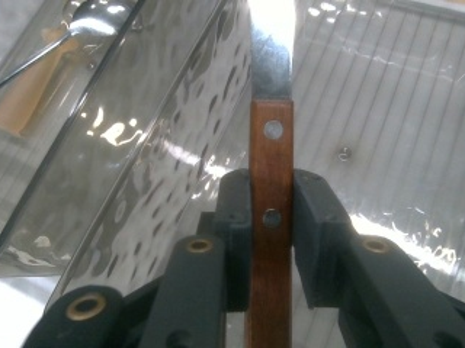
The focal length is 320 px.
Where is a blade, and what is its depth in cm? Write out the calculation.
Location: (271, 54)
Edges: (252, 50), (292, 49)
Span in pixels = √((292 - 252)² + (50 - 49)²) = 40 px
Actual span ≈ 1.1 cm
Distance = focal length · actual span / span in pixels = 320 · 1.1 / 40 = 8.8 cm
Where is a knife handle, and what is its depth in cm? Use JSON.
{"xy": [271, 148], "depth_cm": 8.4}
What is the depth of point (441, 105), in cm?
19.2
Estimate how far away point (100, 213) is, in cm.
11.4
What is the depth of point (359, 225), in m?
0.176
